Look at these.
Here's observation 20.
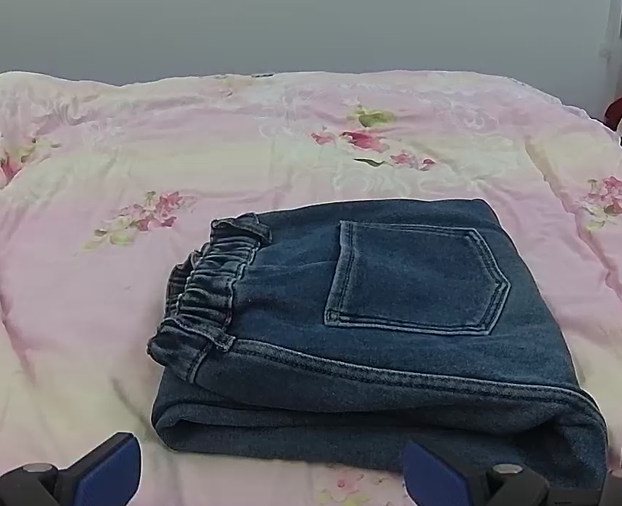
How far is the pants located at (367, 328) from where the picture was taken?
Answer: about 37.5 cm
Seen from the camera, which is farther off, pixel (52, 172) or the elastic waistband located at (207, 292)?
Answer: pixel (52, 172)
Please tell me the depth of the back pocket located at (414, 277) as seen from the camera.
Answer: about 42.0 cm
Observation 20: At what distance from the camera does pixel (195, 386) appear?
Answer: about 37.1 cm
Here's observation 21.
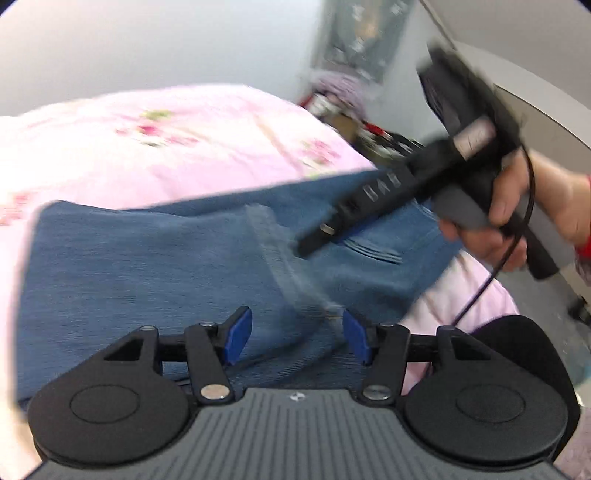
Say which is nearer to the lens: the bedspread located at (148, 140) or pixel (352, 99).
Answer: the bedspread located at (148, 140)
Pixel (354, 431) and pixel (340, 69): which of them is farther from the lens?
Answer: pixel (340, 69)
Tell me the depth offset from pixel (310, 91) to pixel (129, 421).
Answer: about -198.3 cm
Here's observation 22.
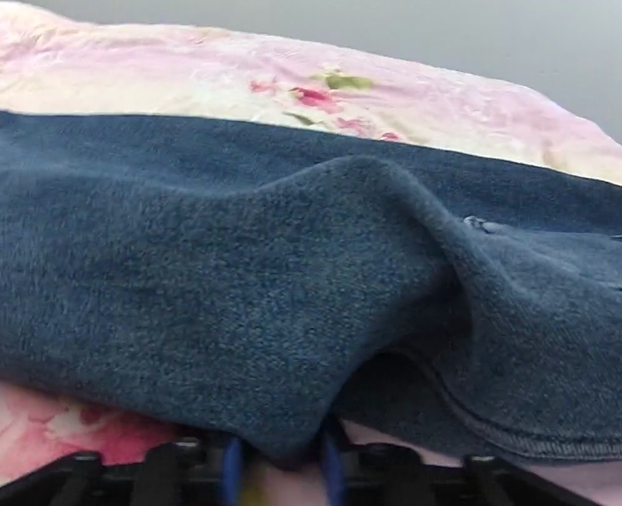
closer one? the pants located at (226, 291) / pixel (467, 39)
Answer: the pants located at (226, 291)
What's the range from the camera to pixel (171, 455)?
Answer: about 8.7 cm
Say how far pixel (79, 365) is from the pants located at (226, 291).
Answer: about 4.5 cm
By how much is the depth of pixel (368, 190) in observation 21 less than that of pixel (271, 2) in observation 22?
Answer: 142.7 cm
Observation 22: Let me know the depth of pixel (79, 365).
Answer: about 11.1 cm
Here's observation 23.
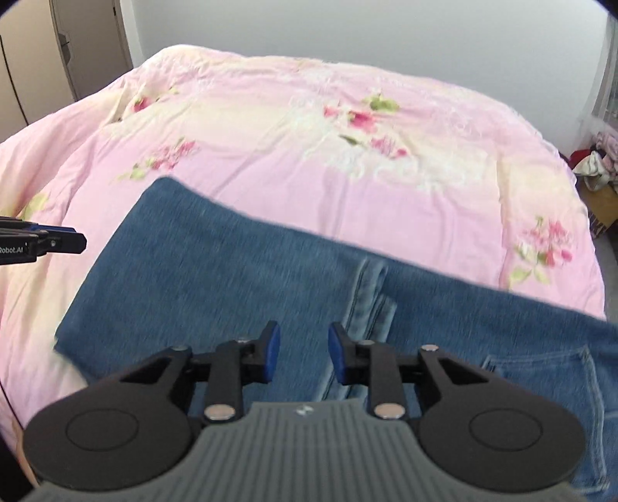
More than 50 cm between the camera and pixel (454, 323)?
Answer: no
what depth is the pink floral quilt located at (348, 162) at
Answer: about 36.0 cm
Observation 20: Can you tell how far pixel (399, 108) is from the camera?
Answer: about 87.3 cm
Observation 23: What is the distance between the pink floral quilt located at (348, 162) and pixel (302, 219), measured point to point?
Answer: about 11.8 cm
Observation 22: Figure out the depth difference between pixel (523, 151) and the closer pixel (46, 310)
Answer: about 25.7 cm
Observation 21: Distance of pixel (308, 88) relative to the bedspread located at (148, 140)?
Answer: about 193.6 cm
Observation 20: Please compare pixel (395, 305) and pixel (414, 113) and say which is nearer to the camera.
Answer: pixel (395, 305)
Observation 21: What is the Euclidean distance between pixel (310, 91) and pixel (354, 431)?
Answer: about 238.2 cm
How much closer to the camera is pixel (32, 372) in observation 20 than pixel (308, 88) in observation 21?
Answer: 158.0 cm
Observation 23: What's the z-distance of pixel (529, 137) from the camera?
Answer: about 40.1 cm
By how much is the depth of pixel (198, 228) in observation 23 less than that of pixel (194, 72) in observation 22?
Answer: 20.1 cm
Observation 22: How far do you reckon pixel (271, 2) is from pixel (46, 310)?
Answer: about 175.9 cm
